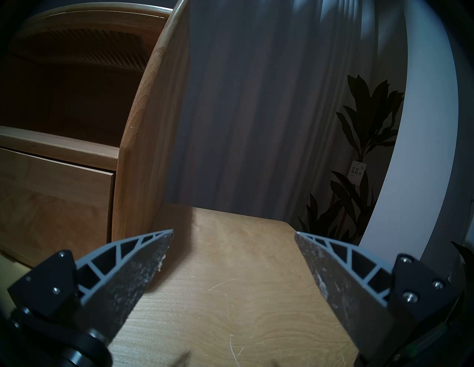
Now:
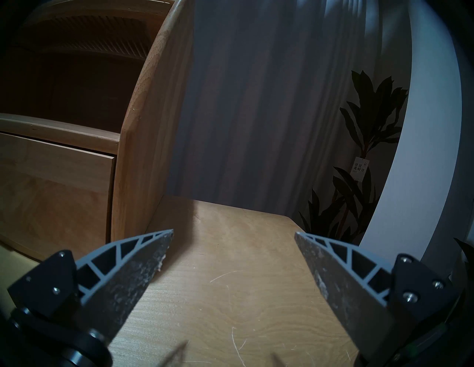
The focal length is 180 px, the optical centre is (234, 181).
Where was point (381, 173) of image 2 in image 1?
[378, 176]
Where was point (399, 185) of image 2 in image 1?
[395, 189]
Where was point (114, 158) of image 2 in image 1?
[113, 174]
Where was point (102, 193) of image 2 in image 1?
[102, 208]
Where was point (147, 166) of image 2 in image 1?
[145, 179]
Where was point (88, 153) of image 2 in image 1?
[87, 169]
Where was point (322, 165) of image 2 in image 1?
[320, 169]
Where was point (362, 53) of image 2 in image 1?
[358, 56]
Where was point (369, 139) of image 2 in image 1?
[366, 143]
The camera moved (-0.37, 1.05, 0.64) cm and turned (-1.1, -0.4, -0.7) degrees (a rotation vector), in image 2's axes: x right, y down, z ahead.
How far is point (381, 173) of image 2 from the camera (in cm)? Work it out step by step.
In image 1: (378, 176)
Lens distortion: too large to triangulate
Depth ~ 96.7 cm
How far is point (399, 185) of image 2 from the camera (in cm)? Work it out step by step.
In image 1: (395, 189)
Lens distortion: too large to triangulate
Depth ~ 48.8 cm
